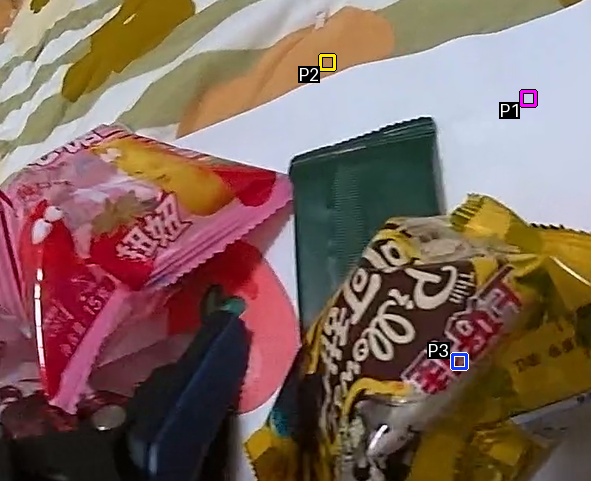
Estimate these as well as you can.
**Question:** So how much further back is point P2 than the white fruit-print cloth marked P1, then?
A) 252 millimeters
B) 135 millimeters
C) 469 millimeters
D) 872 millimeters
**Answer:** A

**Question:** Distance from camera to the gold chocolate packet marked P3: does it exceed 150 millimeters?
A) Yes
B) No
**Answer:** B

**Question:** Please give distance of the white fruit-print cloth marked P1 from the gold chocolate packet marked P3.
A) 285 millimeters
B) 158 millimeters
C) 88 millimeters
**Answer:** C

